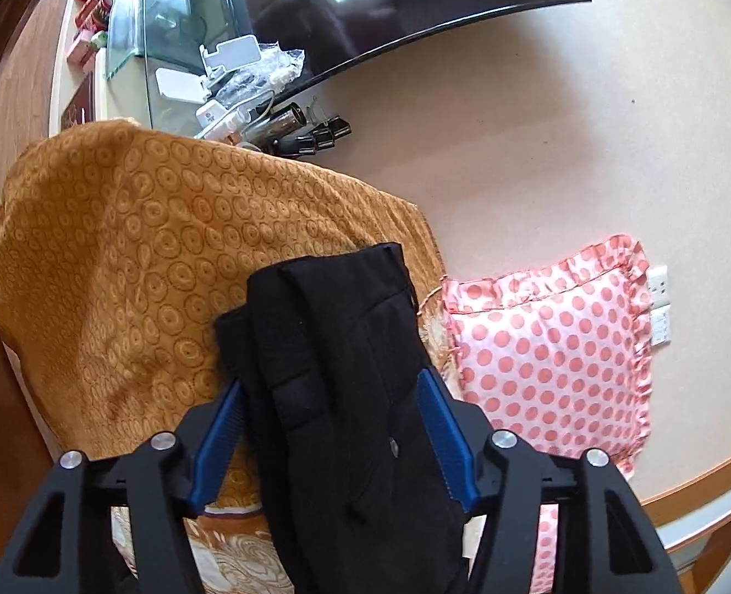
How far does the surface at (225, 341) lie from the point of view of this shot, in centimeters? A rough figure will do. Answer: 10
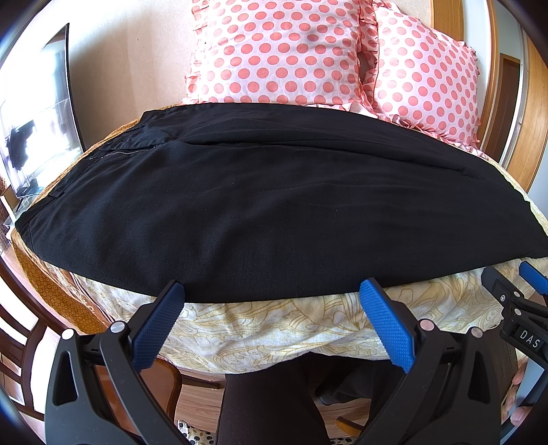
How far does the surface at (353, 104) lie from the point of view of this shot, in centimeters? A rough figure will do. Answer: 42
